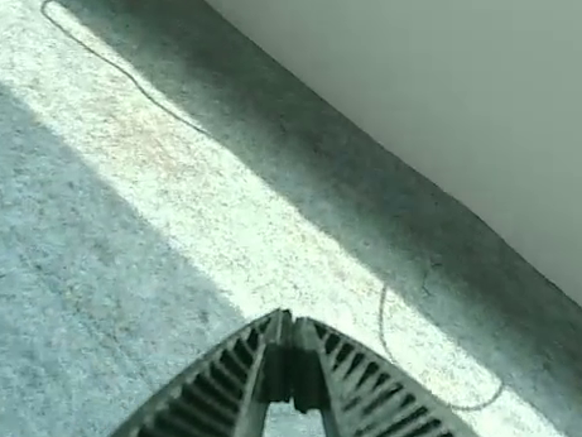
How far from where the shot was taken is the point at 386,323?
275mm

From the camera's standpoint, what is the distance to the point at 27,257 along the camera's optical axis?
0.231 metres

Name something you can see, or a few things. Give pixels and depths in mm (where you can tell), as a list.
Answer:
- wall [494,62]: 358 mm
- thin wire [118,67]

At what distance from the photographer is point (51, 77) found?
0.915ft

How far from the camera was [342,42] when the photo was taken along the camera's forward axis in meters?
0.385

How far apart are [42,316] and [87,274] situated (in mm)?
23

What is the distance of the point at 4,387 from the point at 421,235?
0.688 ft

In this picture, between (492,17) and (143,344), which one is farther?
(492,17)

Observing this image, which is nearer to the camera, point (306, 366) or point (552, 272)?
point (306, 366)

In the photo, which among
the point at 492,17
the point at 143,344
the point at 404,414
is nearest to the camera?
the point at 404,414

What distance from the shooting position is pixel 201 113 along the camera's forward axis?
30.4cm

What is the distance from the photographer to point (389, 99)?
383 millimetres

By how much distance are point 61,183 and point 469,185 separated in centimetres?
24.9

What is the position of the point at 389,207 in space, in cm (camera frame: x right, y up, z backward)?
(5.6, 0.6, -32.1)

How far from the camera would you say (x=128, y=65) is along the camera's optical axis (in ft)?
0.992

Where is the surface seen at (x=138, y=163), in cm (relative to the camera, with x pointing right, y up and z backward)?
(-7.0, 2.5, -27.2)

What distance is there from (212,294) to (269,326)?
0.134 meters

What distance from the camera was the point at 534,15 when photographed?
1.117 feet
